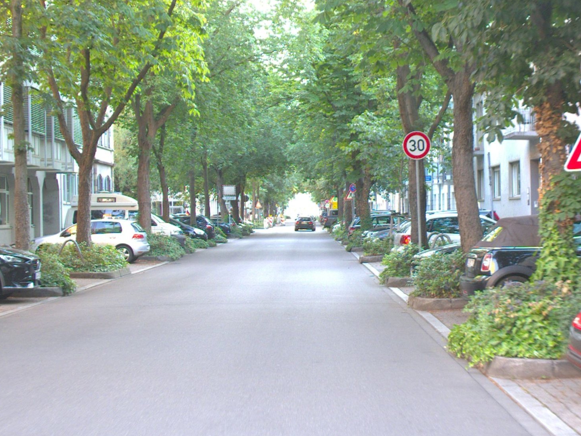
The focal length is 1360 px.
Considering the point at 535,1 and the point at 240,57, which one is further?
the point at 240,57

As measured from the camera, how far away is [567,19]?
50.0ft

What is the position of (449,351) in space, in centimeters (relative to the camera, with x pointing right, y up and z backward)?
(173, -144, -1474)

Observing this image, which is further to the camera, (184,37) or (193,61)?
(193,61)

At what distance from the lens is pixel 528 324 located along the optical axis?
41.1 ft

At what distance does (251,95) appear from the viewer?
58.8m

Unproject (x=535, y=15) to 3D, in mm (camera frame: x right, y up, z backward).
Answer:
(2399, 1969, -13291)

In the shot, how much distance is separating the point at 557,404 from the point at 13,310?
1426 cm

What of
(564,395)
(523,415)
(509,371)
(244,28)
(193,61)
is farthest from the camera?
(244,28)

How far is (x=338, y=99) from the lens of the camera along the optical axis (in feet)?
182

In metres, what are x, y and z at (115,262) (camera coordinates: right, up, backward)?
(-4.47, -1.12, -34.82)

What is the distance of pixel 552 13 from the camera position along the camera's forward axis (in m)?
14.2

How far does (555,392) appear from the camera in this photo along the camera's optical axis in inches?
453

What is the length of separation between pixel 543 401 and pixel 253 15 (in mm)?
35956

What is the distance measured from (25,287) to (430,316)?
27.8 feet

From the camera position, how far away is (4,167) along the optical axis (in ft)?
165

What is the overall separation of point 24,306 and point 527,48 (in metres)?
13.2

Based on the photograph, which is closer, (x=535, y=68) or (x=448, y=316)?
(x=535, y=68)

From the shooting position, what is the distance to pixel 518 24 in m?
13.1

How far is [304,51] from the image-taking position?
50.1 m

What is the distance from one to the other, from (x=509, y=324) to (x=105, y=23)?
49.4 feet

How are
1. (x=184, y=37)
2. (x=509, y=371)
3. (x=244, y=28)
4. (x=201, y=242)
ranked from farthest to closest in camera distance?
(x=201, y=242), (x=244, y=28), (x=184, y=37), (x=509, y=371)

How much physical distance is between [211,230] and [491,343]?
53805mm
